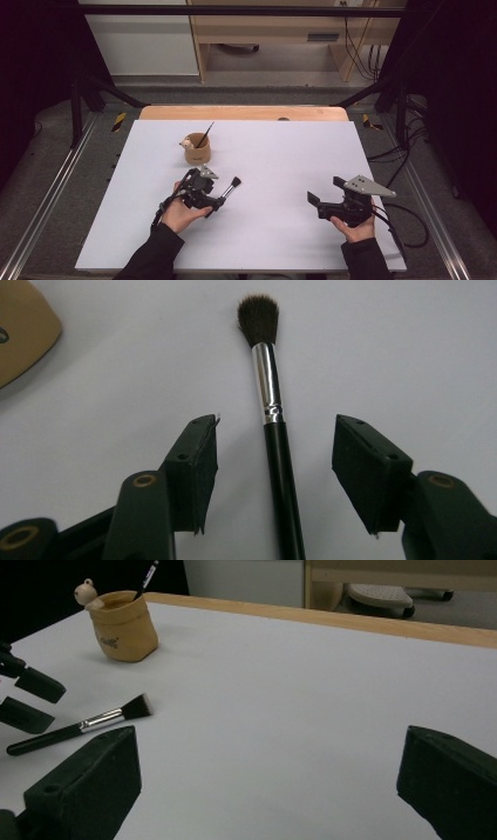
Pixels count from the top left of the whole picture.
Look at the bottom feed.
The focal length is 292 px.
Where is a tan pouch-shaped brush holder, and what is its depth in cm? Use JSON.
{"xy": [122, 625], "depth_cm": 37.5}
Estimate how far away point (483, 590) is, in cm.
112.4
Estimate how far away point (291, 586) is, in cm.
146.7
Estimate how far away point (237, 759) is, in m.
0.26
